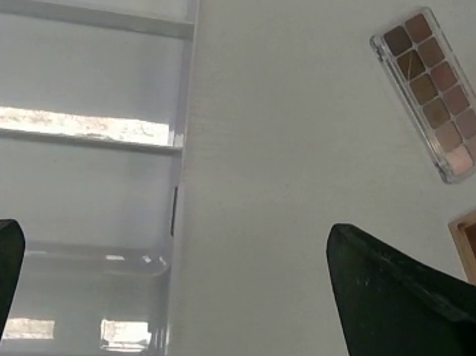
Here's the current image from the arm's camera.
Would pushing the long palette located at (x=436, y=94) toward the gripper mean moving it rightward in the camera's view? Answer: no
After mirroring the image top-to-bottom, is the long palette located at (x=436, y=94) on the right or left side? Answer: right
